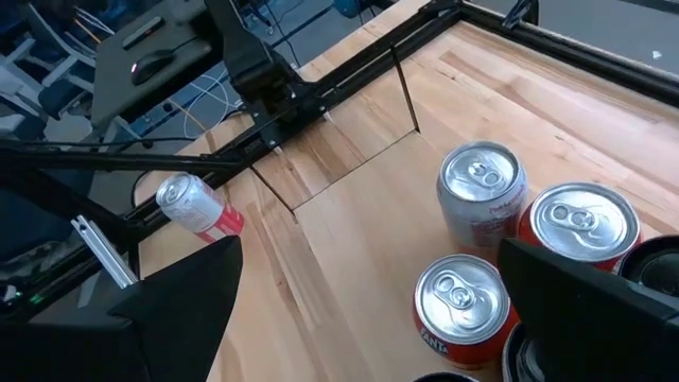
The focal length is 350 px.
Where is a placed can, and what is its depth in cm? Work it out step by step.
Position in the image: (192, 205)
Edges: (184, 227), (214, 192)
Size in pixels = √((214 − 184)² + (227 − 192)²) = 46 px
Physical size ≈ 6.3 cm
Depth = focal length × physical size / size in pixels = 350 × 6.3 / 46 = 47.9 cm
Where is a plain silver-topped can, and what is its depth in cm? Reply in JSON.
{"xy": [482, 185], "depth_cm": 24.5}
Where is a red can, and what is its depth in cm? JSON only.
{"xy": [578, 219], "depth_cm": 20.5}
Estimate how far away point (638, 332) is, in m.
0.062
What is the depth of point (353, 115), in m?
0.600
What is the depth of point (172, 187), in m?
0.461
